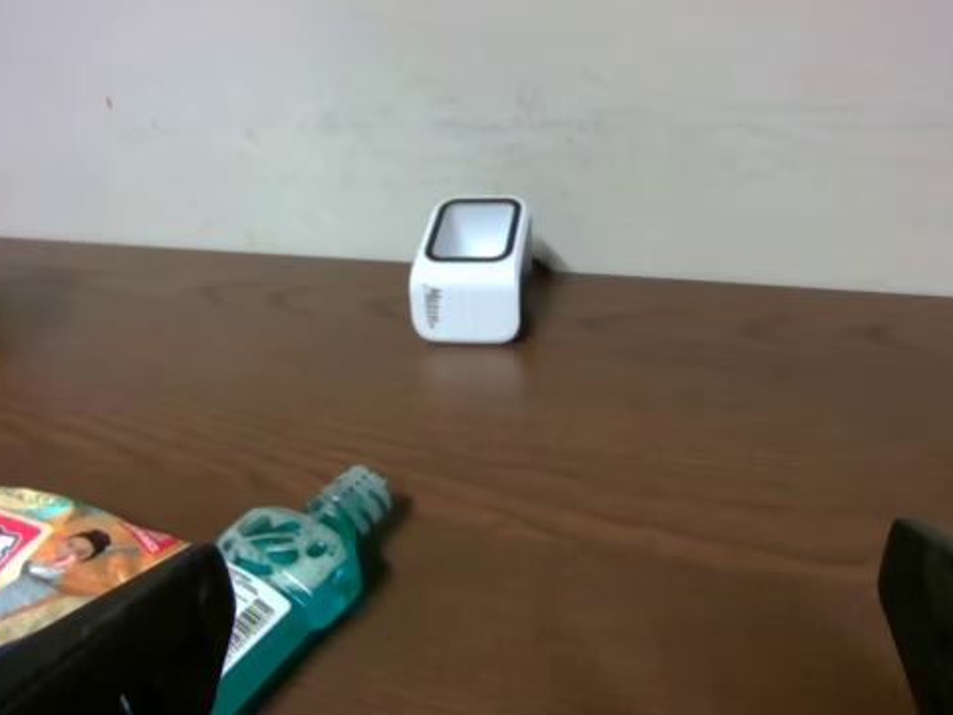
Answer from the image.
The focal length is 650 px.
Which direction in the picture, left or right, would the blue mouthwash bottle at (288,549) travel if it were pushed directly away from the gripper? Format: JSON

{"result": "left"}

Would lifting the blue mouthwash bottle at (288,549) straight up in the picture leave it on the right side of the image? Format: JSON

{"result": "no"}

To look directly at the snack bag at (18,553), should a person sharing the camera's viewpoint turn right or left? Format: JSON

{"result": "left"}

